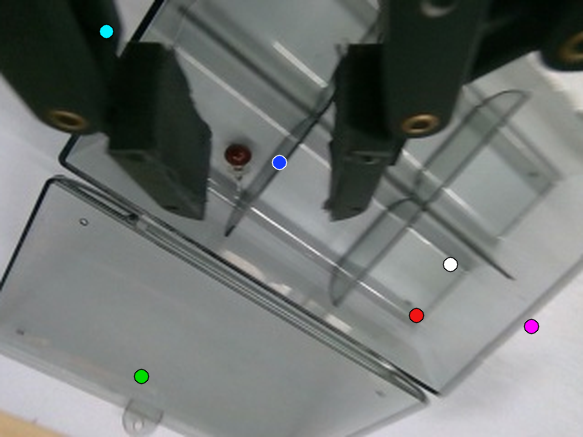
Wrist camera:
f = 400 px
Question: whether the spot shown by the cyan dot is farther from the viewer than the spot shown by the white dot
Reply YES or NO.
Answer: NO

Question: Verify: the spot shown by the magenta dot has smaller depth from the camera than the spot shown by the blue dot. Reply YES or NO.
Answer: NO

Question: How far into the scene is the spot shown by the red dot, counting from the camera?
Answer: 21.1 centimeters from the camera.

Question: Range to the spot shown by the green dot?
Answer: The depth is 21.3 centimeters.

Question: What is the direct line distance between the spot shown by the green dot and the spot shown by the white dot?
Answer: Just about 17.3 centimeters.

